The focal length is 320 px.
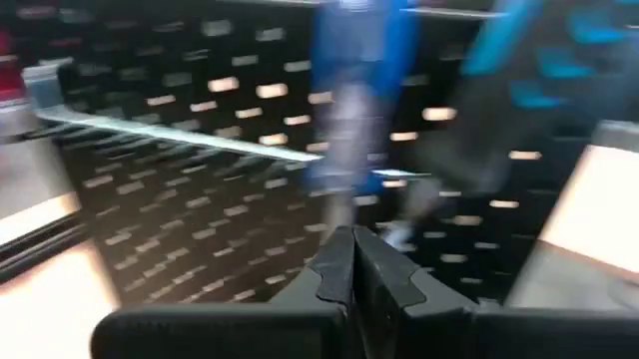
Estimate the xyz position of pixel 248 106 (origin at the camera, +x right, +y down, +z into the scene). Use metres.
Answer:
(-0.036, -0.037, 0.159)

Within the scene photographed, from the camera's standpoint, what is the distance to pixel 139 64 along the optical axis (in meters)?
0.164

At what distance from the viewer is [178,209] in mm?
210

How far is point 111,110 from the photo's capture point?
0.601 ft

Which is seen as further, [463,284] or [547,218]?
[463,284]

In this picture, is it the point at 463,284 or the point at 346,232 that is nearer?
the point at 346,232

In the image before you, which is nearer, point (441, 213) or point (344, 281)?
point (344, 281)

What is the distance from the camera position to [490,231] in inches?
6.18

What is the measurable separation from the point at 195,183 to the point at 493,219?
165 mm

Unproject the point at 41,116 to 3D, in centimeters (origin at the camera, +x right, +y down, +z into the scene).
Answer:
(-17.3, -4.0, 19.7)

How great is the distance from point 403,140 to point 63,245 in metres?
0.672

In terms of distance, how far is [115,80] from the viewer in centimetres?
17.2

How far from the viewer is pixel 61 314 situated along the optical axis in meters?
0.468

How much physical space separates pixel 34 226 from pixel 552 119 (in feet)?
2.679

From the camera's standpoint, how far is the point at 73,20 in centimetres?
16.1

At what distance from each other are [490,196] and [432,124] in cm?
4.6

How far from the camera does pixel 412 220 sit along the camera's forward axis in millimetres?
165

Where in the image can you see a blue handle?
(355, 85)
